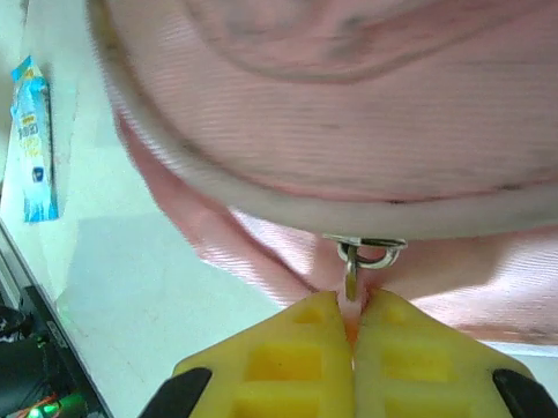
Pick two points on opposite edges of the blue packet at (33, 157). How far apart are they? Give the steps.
Actual size ~ 17.8 cm
Endpoints: (27, 58), (38, 220)
Apparent size = sqrt((38 - 27)**2 + (220 - 58)**2) = 162 px
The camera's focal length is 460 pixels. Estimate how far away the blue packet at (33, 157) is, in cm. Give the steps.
Distance from the camera = focal length * actual size / apparent size = 460 * 17.8 / 162 = 50.5 cm
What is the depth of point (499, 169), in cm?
6.6
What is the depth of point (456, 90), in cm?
6.7
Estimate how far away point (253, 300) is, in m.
0.25
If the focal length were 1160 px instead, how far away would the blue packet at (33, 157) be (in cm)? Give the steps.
Distance from the camera = focal length * actual size / apparent size = 1160 * 17.8 / 162 = 127.5 cm
